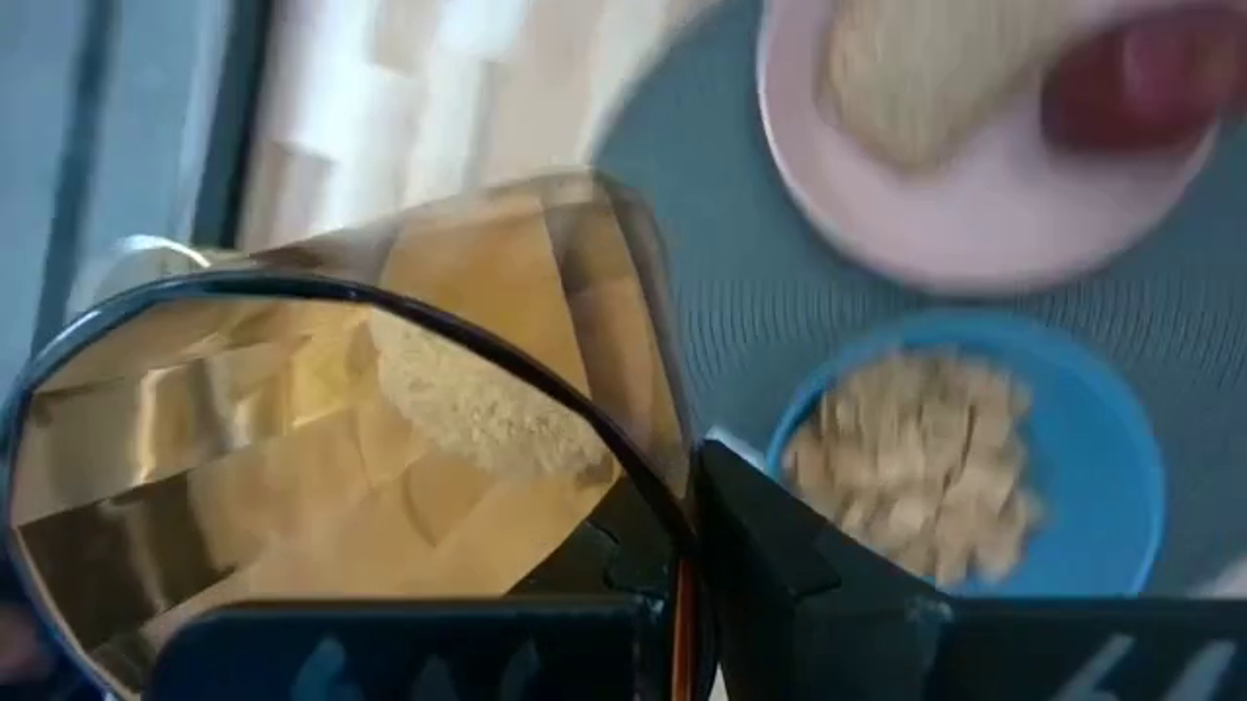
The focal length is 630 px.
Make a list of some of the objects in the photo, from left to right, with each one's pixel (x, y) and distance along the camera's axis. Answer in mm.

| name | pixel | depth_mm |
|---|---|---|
| gray round placemat | [760, 300] | 324 |
| bread slice | [910, 80] | 285 |
| pink plate | [1008, 215] | 298 |
| blue bowl | [1095, 470] | 261 |
| red fruit | [1158, 80] | 222 |

